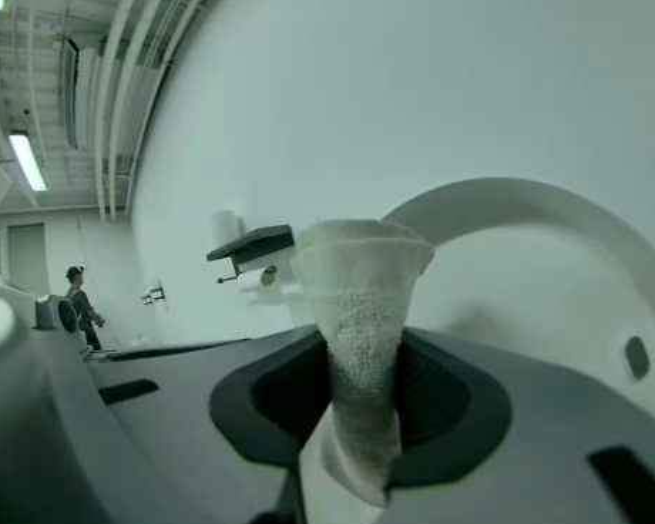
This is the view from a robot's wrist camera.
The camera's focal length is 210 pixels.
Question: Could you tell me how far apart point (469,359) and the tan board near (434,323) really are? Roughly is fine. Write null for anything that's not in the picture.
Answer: null

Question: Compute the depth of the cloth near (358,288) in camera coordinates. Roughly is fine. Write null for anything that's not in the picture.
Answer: 0.09 meters

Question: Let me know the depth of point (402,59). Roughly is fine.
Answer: 0.25 meters

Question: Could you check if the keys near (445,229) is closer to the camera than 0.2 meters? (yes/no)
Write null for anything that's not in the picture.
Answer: null

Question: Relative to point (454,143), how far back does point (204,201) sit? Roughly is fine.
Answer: 0.51 meters

